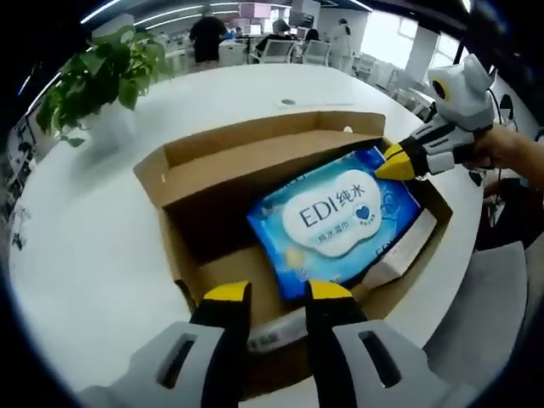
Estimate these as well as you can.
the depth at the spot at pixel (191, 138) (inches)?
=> 9.5
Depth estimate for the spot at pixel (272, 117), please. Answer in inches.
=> 11.4
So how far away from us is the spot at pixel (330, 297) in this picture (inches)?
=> 3.4
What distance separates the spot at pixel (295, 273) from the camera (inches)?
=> 5.9
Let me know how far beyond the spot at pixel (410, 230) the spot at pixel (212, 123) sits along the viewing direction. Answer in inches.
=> 7.6
